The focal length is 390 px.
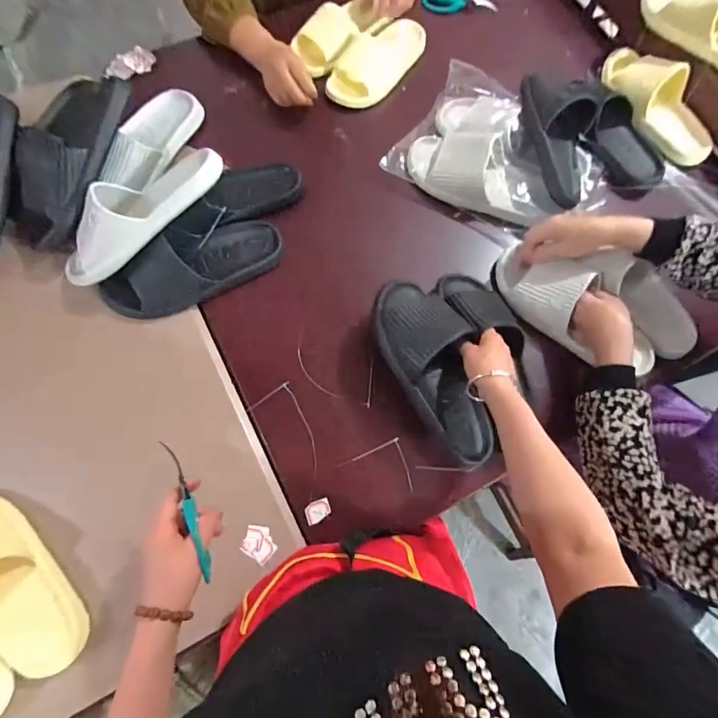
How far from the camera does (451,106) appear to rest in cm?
70.6

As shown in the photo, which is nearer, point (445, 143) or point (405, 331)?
point (405, 331)

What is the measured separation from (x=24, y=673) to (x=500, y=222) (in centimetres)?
90.3

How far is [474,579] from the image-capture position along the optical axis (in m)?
1.15

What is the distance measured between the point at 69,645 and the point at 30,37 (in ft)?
6.92

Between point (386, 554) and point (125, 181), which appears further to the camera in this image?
point (125, 181)

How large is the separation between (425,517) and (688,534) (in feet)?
0.96

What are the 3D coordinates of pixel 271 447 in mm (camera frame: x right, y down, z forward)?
(-125, 129, 558)

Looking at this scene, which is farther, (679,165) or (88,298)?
(679,165)

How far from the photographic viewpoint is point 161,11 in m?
1.63

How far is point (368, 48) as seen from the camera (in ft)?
2.32

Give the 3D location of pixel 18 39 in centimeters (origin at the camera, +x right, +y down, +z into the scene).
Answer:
(-130.0, -121.9, 149.7)

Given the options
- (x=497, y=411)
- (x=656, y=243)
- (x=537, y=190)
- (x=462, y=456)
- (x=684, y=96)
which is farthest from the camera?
(x=684, y=96)

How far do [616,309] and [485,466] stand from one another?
28.6 cm

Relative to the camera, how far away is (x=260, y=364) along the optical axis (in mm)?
585

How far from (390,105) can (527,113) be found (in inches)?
10.77

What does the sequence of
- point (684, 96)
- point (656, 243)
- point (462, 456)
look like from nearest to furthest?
point (462, 456), point (656, 243), point (684, 96)

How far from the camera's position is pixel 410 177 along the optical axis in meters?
0.68

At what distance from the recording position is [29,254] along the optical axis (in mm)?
598

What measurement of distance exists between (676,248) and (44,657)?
95.7cm

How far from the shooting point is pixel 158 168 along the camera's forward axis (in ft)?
2.07

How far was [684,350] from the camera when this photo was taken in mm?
600

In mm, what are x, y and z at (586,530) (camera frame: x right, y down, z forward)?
(199, 150, 338)
